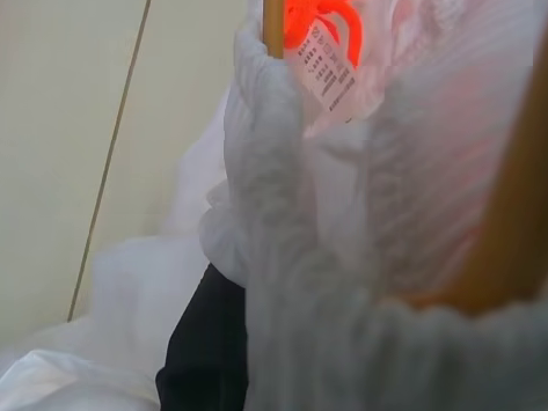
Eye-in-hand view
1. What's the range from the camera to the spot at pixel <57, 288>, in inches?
9.5in
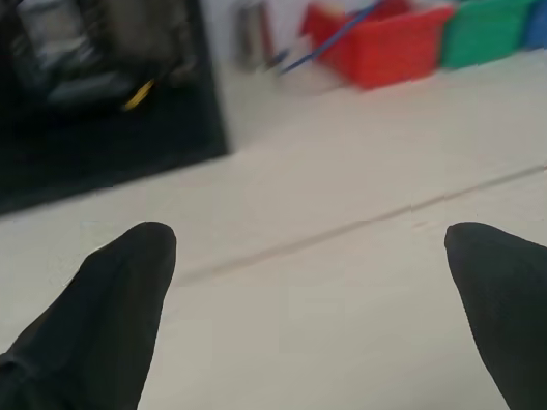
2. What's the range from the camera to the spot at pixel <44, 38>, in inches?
15.2in
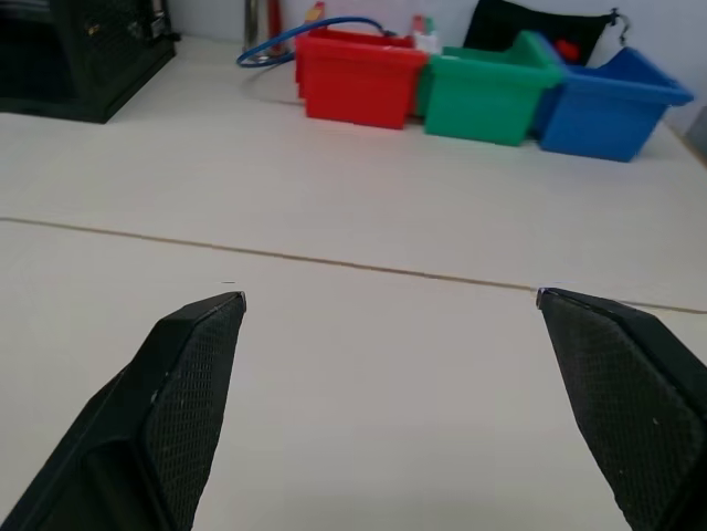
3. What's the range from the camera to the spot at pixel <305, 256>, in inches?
11.0in
